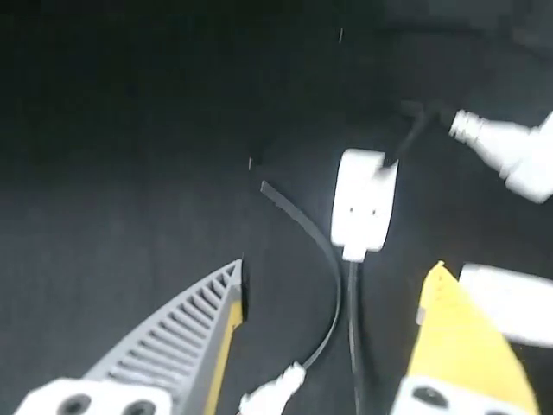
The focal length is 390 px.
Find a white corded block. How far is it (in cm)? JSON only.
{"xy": [365, 186], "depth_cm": 20.8}
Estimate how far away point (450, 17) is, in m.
0.215
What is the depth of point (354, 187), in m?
0.206
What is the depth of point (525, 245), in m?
0.205
